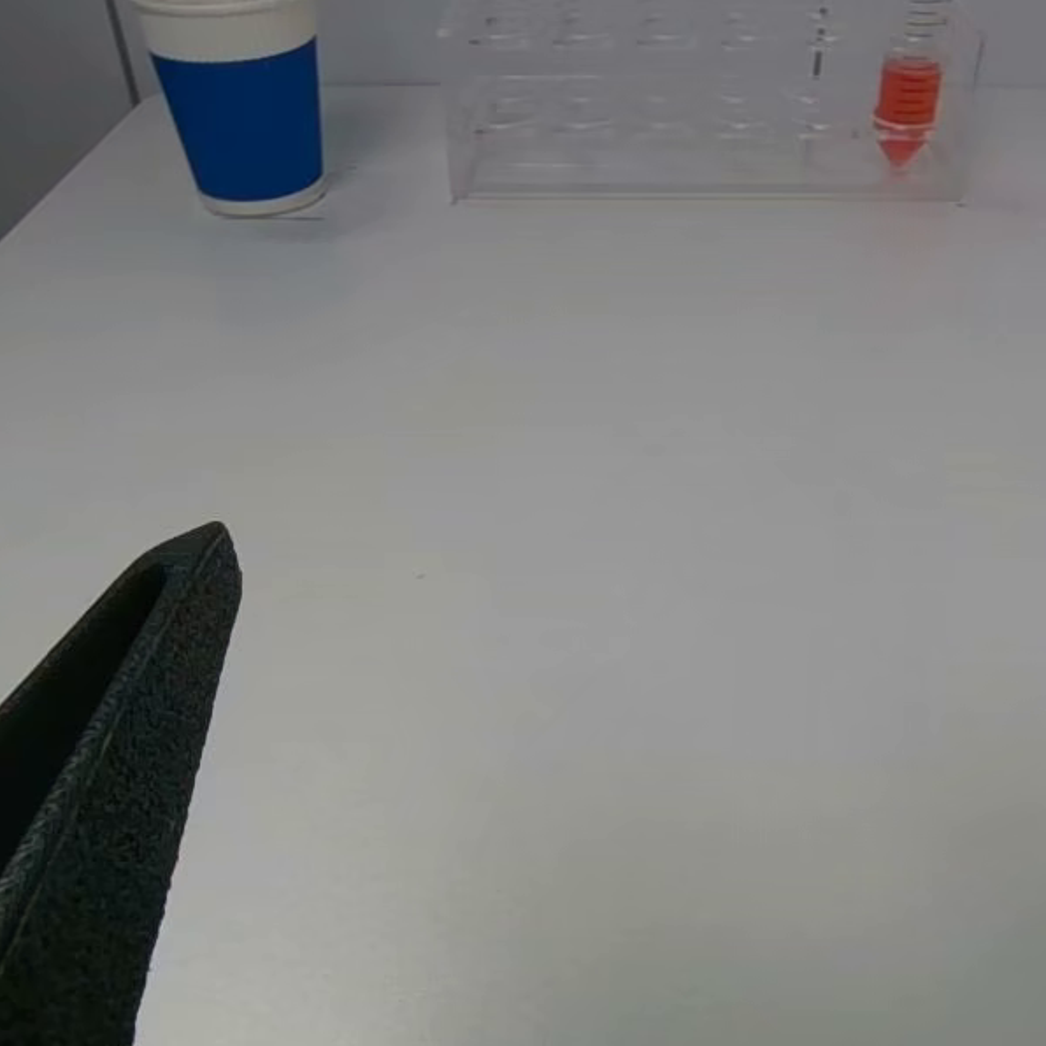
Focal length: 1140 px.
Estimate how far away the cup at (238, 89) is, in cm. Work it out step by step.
True span ≈ 6.4 cm
Endpoints: (165, 93), (317, 85)
Span in pixels = √((317 − 165)² + (93 − 85)²) = 152 px
Depth = focal length × true span / span in pixels = 1140 × 6.4 / 152 = 48.0 cm
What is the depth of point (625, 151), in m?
0.53
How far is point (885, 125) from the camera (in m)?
0.52
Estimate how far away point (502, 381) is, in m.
0.41
